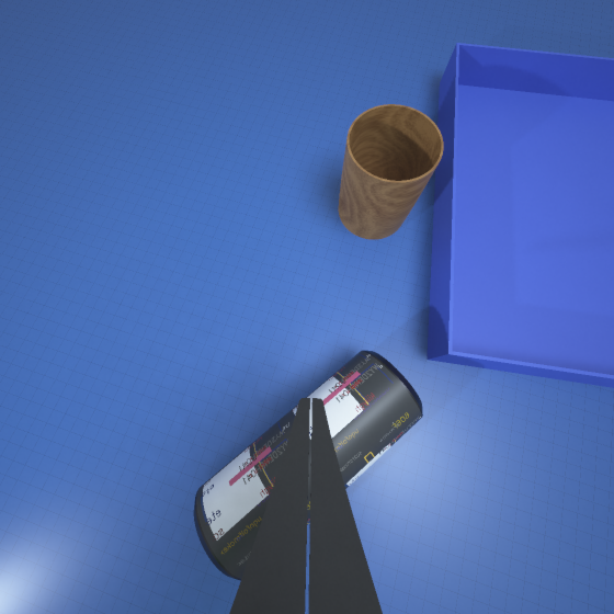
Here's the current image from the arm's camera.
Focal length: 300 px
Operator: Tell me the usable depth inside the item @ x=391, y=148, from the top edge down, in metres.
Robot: 0.066
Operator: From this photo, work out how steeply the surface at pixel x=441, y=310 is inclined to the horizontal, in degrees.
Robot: 90
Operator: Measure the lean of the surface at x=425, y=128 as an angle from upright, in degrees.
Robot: 0
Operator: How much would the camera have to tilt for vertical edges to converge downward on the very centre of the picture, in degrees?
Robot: 16
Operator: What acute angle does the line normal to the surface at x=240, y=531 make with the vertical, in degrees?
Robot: 4
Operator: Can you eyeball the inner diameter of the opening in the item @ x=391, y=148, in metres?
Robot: 0.056
